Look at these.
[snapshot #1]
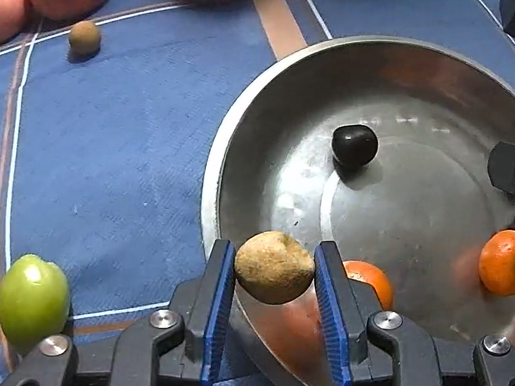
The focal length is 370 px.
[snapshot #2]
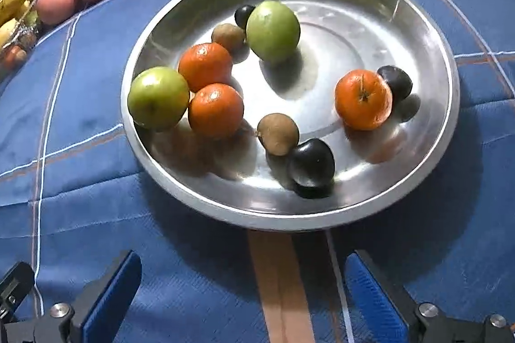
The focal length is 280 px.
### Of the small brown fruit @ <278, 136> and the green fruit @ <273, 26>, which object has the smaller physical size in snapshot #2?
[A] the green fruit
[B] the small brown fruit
[B] the small brown fruit

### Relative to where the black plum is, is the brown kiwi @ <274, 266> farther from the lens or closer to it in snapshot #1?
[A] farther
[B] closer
[B] closer

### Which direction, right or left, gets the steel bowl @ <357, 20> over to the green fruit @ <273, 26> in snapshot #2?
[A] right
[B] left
[B] left

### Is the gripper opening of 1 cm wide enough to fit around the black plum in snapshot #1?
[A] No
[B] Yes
[A] No

